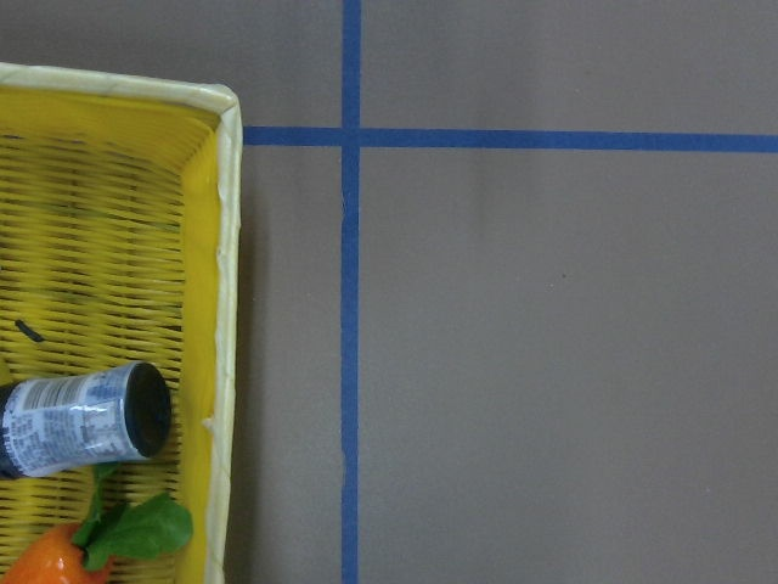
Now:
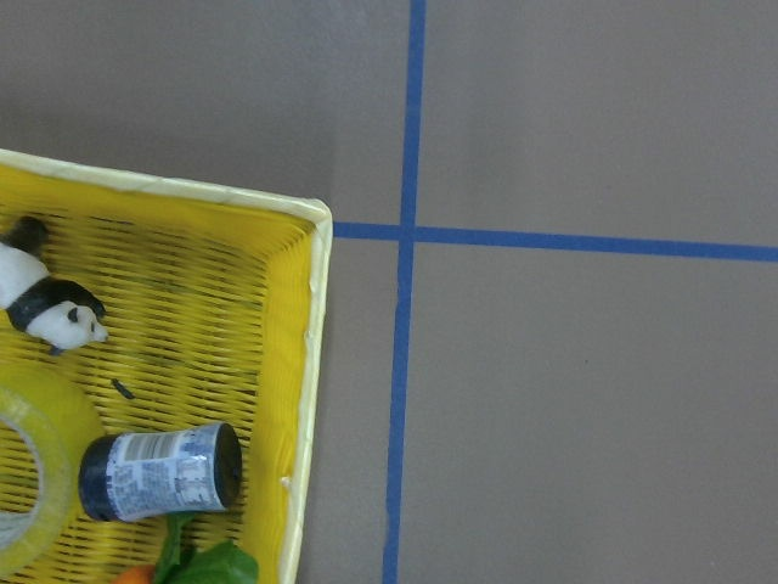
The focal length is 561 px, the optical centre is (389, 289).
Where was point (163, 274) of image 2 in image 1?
[63, 195]
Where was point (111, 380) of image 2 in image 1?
[14, 321]
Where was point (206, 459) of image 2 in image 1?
[115, 403]
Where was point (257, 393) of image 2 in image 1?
[182, 328]
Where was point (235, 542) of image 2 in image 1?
[172, 494]
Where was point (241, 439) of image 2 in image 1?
[169, 381]
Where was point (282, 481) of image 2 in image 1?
[204, 423]
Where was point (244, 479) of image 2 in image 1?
[177, 425]
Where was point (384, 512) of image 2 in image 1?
[340, 455]
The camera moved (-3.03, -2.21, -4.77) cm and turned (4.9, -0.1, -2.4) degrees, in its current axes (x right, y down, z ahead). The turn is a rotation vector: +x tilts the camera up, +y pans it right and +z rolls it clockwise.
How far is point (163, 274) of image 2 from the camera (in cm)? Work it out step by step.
In image 1: (63, 195)
Lens distortion: small
Corrected for the turn = (63, 195) rotated by (-4.9, 0.1, 2.4) degrees = (71, 230)
Shift in x = 71 - 163 = -92 px
Pixels from centre = 71 - 389 = -318 px
Depth = (focal length * move right - pixels from centre * move ahead) / shift = (561 * (-3.03) - (-318) * (-4.77)) / (-92) = (-1699.83 - 1516.86) / (-92) = -3216.69 / (-92) = 35.0 cm
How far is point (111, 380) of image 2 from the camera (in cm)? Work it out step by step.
In image 1: (14, 321)
Lens distortion: small
Corrected for the turn = (14, 321) rotated by (-4.9, 0.1, 2.4) degrees = (11, 354)
Shift in x = 11 - 111 = -100 px
Pixels from centre = 11 - 389 = -378 px
Depth = (focal length * move right - pixels from centre * move ahead) / shift = (561 * (-3.03) - (-378) * (-4.77)) / (-100) = (-1699.83 - 1803.06) / (-100) = -3502.89 / (-100) = 35.0 cm
